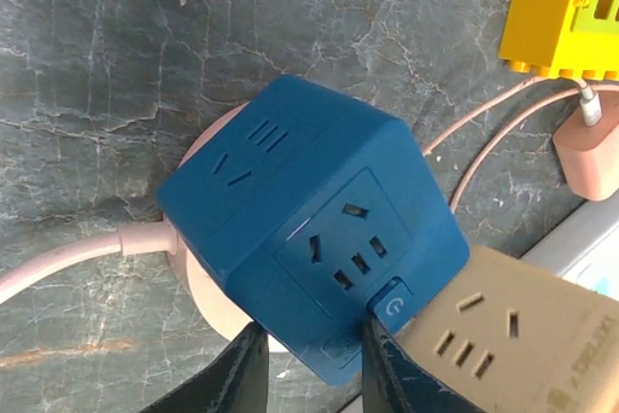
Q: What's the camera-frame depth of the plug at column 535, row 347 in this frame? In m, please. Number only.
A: 0.138
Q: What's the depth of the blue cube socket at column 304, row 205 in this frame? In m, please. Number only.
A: 0.121
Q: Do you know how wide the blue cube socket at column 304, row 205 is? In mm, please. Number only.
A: 76
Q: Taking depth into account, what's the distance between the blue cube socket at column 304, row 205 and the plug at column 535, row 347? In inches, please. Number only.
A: 2.9
